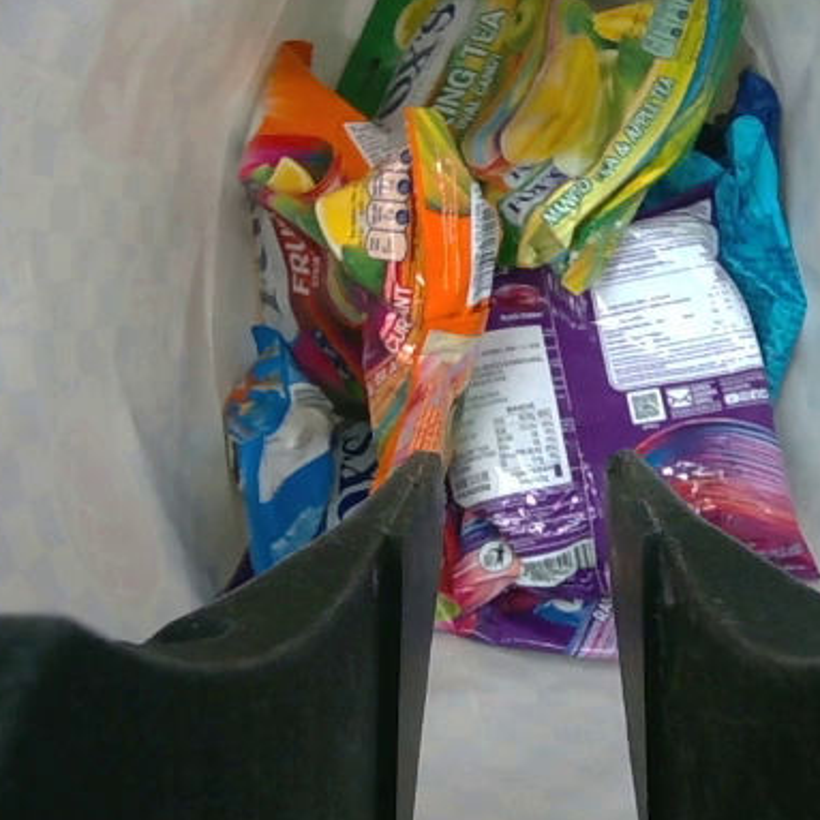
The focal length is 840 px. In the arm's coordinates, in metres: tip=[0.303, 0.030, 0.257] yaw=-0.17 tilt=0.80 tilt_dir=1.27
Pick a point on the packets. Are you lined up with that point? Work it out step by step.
Packets: at (559, 257)
Going straight down, the gripper lands at: (472, 380)
Error right in the picture ≈ 0.028 m
Error up in the picture ≈ 0.041 m
Picture right, in the arm's axes = (cos(yaw), sin(yaw)) = (cos(-0.17), sin(-0.17)) = (0.986, -0.169)
Picture up, in the arm's axes = (-sin(yaw), cos(yaw)) = (0.169, 0.986)
Move = error right × picture right + error up × picture up = 0.028 × (0.986, -0.169) + 0.041 × (0.169, 0.986) = (0.035, 0.036) m
Goal = tip + move = (0.303, 0.030) + (0.035, 0.036) = (0.338, 0.066) m
Length of the move = √(0.035² + 0.036²) = 0.050 m
Lined up (within 0.02 m)? 0.050 ≥ 0.02, so no
